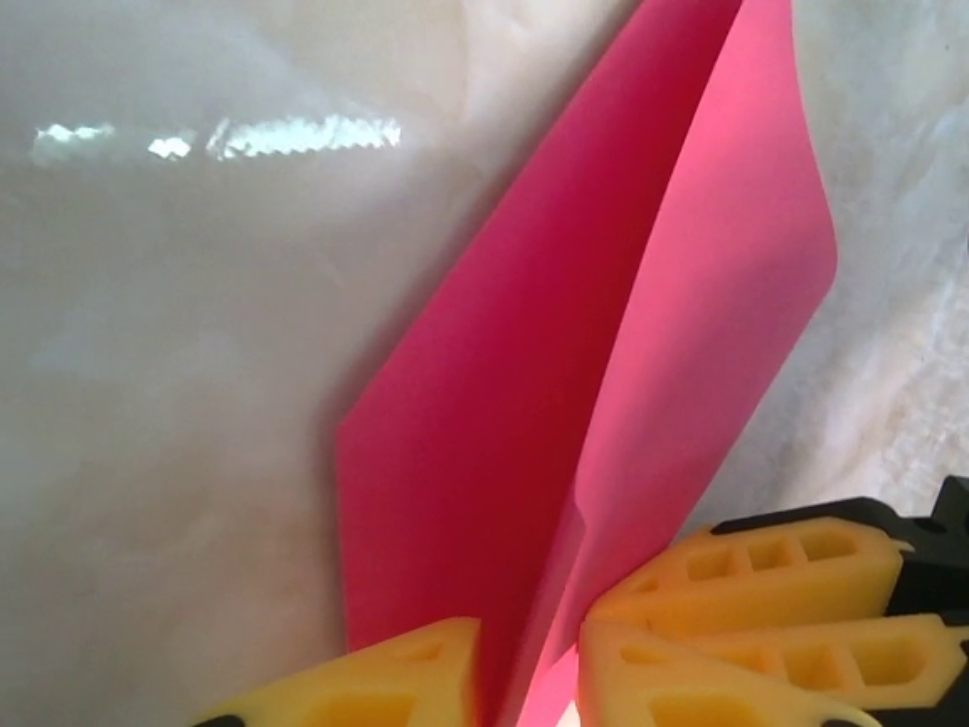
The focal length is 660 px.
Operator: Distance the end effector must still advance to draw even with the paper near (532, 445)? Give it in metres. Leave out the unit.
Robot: 0.011
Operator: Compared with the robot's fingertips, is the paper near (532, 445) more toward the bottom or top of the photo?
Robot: top
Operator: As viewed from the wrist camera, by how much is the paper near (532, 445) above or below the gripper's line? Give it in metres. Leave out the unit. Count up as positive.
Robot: +0.027
